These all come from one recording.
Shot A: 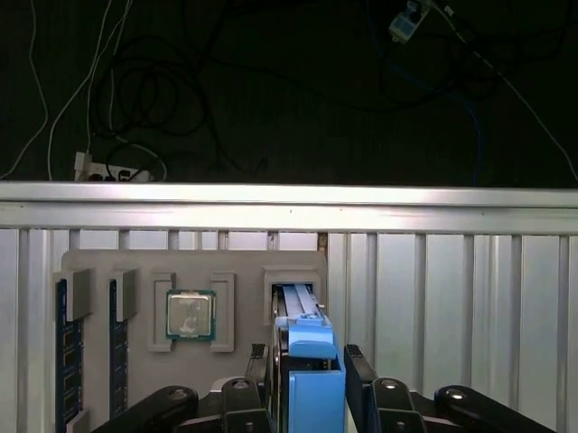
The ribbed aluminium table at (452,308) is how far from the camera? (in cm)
28.9 centimetres
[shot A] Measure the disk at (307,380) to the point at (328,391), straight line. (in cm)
0.9 centimetres
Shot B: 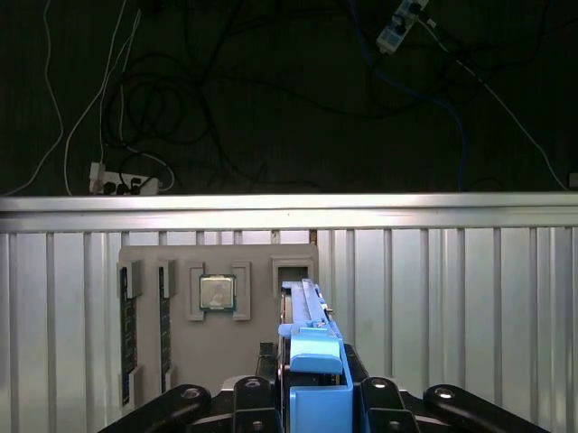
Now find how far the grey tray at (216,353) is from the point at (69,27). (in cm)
135.6 centimetres
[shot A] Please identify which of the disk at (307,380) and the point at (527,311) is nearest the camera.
the disk at (307,380)
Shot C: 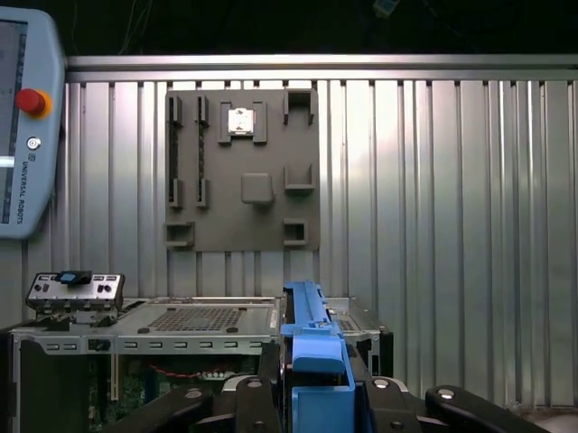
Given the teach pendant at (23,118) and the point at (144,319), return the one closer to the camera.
the point at (144,319)
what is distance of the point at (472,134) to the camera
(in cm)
49.5 centimetres
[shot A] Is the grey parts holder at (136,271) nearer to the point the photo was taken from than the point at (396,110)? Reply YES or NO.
YES
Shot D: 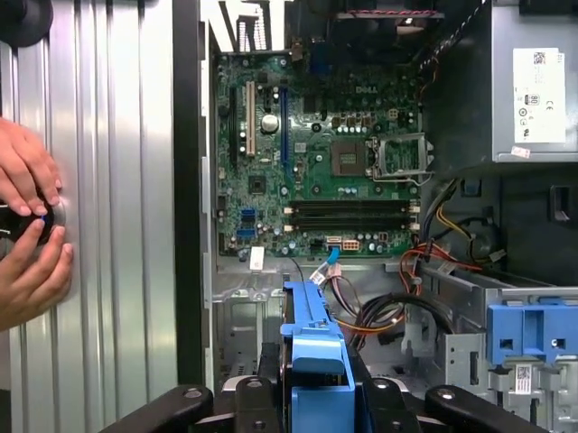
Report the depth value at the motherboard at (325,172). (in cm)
43.3 centimetres
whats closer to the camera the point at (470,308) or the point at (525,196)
the point at (470,308)
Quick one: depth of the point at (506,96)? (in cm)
29.3 centimetres
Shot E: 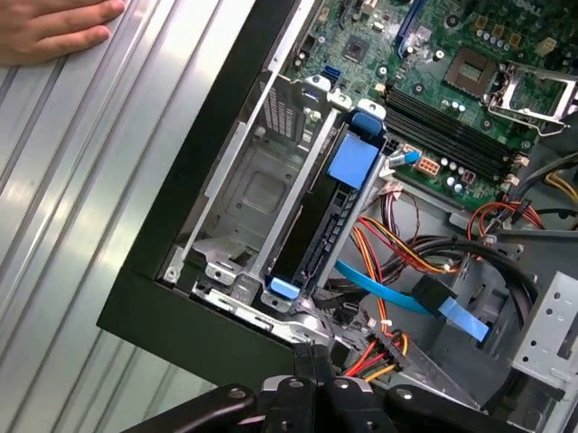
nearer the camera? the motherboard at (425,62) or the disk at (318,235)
the disk
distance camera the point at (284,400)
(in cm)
9.8 centimetres
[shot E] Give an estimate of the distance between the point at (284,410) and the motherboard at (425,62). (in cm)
35.3 centimetres
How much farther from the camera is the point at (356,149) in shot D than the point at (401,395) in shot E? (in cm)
32.4 centimetres
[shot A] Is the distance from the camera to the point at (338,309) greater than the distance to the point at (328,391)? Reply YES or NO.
YES
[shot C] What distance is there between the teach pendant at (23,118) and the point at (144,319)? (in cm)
31.1 centimetres
